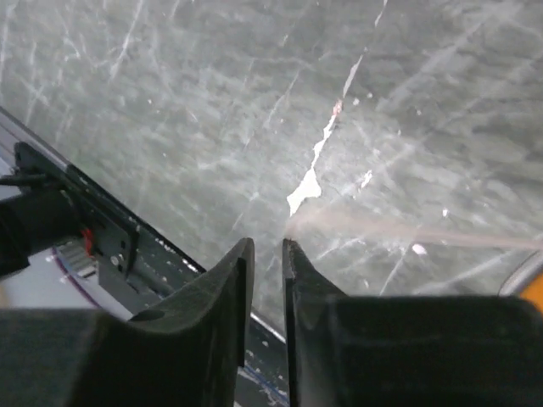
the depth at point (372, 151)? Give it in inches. 9 in
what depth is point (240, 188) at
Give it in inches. 11 in
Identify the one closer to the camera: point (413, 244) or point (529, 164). point (529, 164)
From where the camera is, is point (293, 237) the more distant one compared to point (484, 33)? yep
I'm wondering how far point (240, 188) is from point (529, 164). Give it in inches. 7 in
